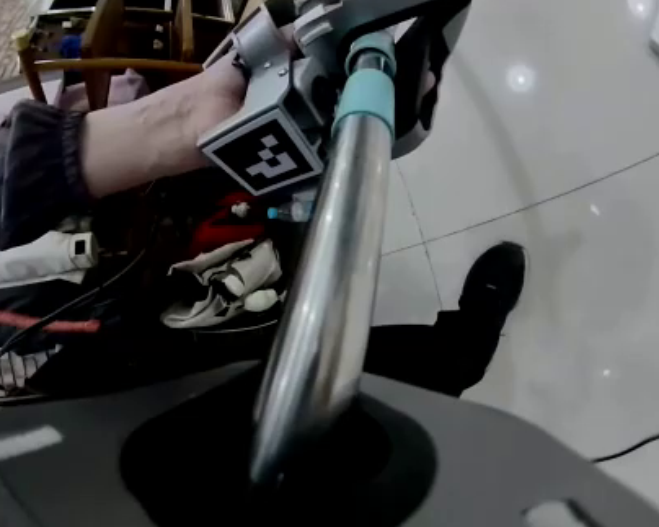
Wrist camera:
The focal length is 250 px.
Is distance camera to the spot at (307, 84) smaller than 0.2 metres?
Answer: Yes
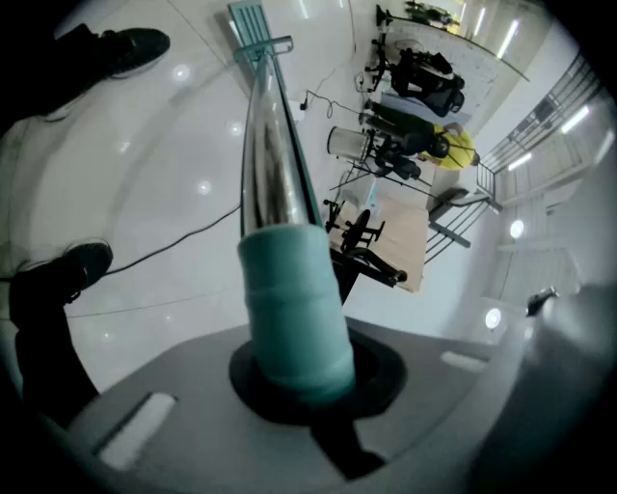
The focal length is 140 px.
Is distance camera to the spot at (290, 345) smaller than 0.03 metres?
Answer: No
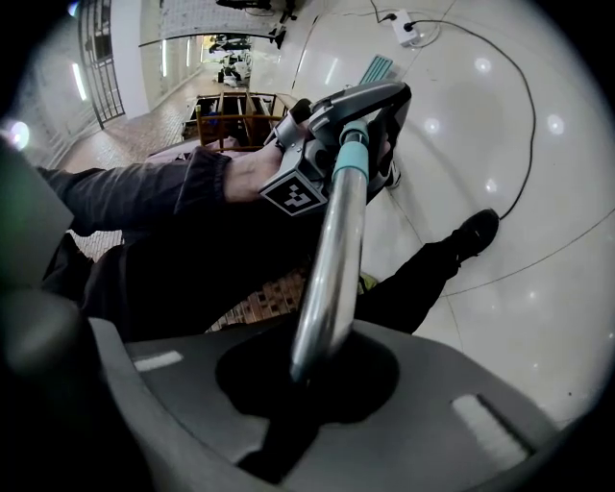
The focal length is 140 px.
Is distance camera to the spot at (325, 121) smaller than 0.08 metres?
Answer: No
